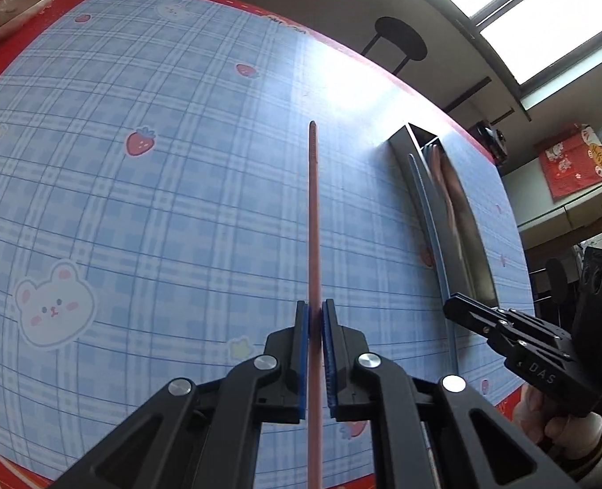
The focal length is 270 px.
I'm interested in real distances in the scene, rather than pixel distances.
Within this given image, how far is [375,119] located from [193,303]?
349 millimetres

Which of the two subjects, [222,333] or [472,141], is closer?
[222,333]

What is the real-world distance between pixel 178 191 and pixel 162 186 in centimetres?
1.3

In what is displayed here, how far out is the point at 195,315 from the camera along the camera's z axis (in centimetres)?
17.0

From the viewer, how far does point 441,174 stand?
346mm

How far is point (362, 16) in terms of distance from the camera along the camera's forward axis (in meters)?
0.844

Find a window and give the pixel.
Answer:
[552,21]

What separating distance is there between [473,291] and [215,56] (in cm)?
46.6

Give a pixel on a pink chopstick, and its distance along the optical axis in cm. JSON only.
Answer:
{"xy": [314, 225], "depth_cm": 14.3}

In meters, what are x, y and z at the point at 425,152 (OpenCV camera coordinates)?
(0.185, -0.138, 0.361)

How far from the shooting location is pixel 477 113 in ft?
4.243

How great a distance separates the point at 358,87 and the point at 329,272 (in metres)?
0.320

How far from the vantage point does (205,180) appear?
0.672 ft

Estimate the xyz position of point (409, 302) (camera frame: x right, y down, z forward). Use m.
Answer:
(0.115, 0.062, 0.270)

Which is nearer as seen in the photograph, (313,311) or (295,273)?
(313,311)

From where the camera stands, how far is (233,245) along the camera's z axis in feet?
0.655

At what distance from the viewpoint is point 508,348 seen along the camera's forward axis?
126 millimetres

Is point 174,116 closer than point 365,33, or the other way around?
point 174,116

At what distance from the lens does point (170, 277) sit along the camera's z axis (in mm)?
169
